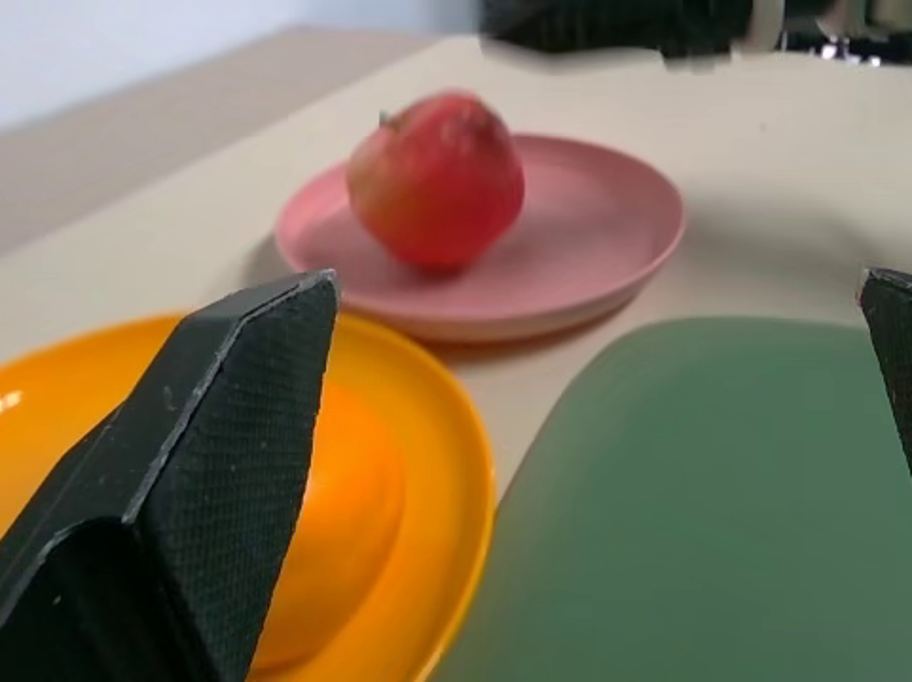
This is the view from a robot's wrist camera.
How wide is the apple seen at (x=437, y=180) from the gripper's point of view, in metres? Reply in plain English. The apple seen at (x=437, y=180) measures 0.074 metres across.
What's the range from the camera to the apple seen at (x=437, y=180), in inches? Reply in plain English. The apple seen at (x=437, y=180) sits 11.9 inches from the camera.
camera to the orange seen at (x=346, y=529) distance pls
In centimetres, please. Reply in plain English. In this image, the depth of the orange seen at (x=346, y=529) is roughly 18.3 centimetres.
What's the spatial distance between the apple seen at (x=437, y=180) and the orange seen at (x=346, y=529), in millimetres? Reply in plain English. The 3D distance between the apple seen at (x=437, y=180) and the orange seen at (x=346, y=529) comes to 151 millimetres.
